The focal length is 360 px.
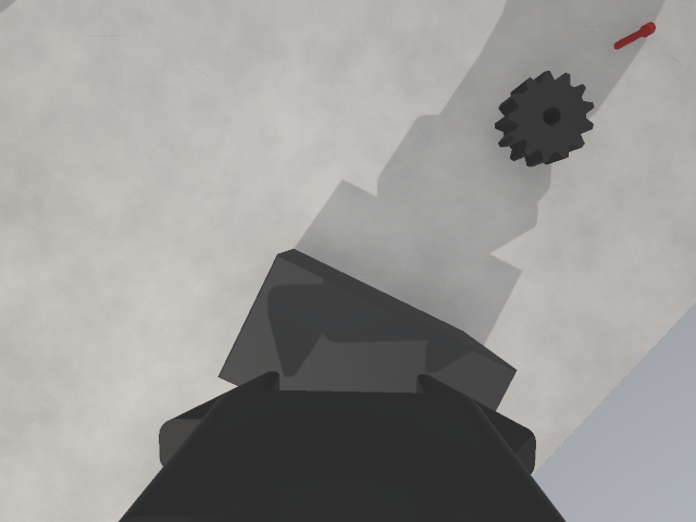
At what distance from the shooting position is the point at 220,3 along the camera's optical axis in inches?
9.09

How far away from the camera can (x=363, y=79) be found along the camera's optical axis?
238 millimetres

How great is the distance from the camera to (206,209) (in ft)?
0.79

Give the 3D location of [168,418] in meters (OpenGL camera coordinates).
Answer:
(-0.123, -0.107, -0.248)

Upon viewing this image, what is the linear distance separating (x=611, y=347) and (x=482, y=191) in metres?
0.15

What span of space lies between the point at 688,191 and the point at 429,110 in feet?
0.63

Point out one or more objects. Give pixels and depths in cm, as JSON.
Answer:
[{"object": "bolt", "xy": [636, 35], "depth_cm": 23.8}, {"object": "box", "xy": [353, 338], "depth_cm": 17.3}, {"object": "gear", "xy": [531, 125], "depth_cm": 22.6}]

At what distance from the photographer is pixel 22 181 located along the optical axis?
0.23 metres

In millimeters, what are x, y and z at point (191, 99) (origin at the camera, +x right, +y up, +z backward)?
(-101, 104, -234)

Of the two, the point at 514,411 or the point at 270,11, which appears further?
the point at 514,411

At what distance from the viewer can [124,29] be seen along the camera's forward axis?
0.23m

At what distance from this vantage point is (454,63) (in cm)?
24.0

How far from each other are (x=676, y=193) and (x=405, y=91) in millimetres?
203

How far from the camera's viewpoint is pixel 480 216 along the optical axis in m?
0.25

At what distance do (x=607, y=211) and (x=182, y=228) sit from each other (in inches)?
11.42

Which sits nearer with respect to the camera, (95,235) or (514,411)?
(95,235)

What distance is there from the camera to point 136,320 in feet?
0.79
